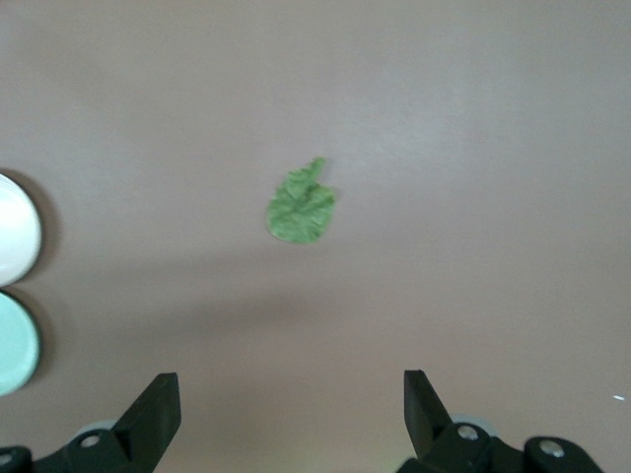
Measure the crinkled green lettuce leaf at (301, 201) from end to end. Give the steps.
True span ≈ 12.0 cm
Opposite edges: (301, 168), (301, 242)
Span in pixels = 242 − 168 = 74 px
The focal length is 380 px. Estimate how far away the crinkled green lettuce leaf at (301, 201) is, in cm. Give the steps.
Depth = focal length × true span / span in pixels = 380 × 12.0 / 74 = 61.6 cm
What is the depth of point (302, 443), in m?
0.674
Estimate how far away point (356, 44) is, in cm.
58.5
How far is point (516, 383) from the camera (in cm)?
64.3
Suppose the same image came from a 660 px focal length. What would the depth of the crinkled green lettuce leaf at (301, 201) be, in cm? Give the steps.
Depth = focal length × true span / span in pixels = 660 × 12.0 / 74 = 107.0 cm
